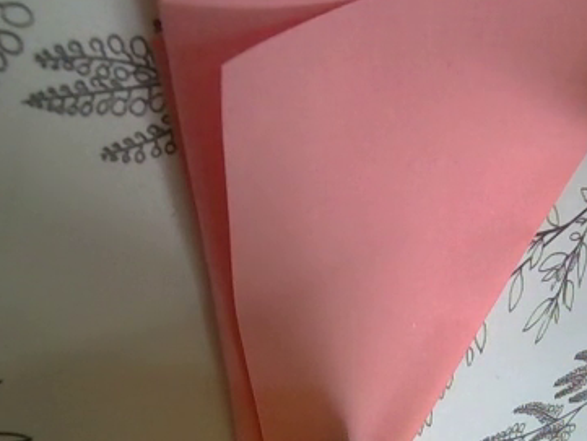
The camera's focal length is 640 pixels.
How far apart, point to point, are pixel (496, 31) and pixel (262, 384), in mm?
55
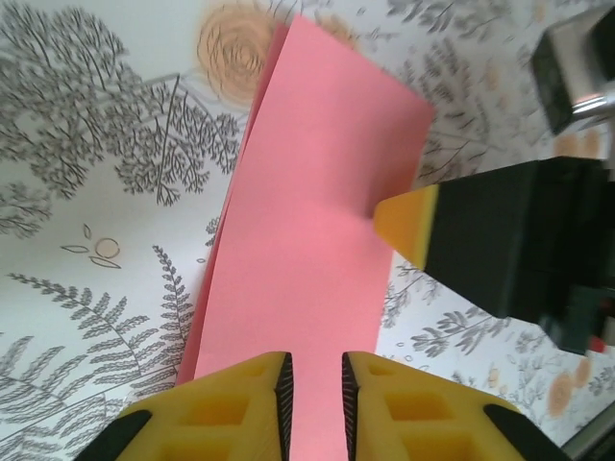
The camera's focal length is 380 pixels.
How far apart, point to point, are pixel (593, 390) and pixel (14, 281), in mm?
453
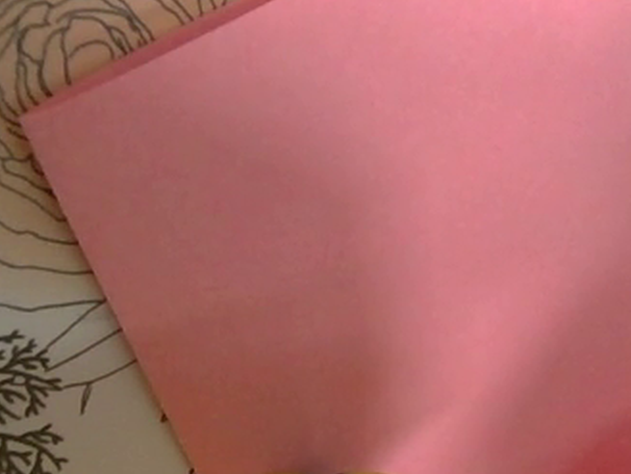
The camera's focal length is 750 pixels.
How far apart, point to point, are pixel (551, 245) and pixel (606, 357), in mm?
33
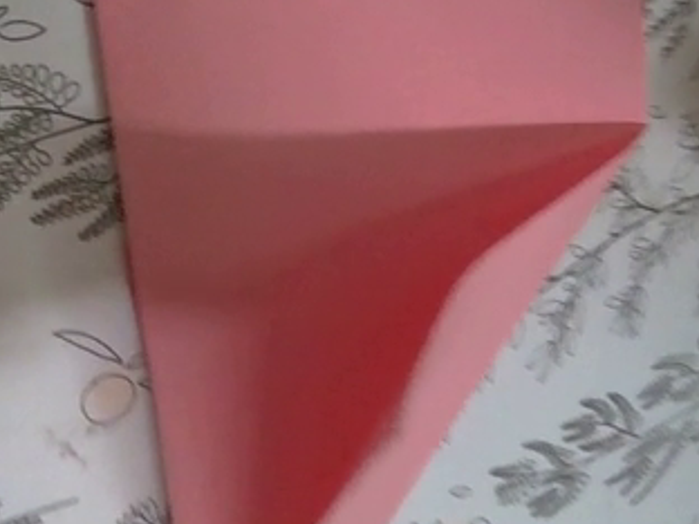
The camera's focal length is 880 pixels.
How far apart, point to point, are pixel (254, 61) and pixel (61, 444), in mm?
64
